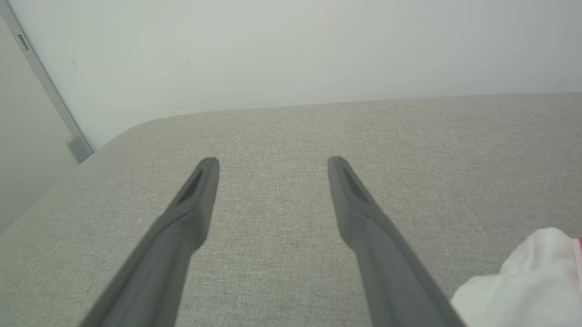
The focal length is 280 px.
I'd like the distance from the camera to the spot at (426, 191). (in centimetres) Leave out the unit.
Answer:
24.0
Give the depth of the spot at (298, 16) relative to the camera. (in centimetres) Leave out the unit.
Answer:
52.7
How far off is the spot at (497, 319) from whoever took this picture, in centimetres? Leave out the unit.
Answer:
13.9
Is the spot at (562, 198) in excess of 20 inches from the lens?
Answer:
Nope
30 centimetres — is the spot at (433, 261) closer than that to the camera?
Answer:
Yep
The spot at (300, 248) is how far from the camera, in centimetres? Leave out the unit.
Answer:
21.2
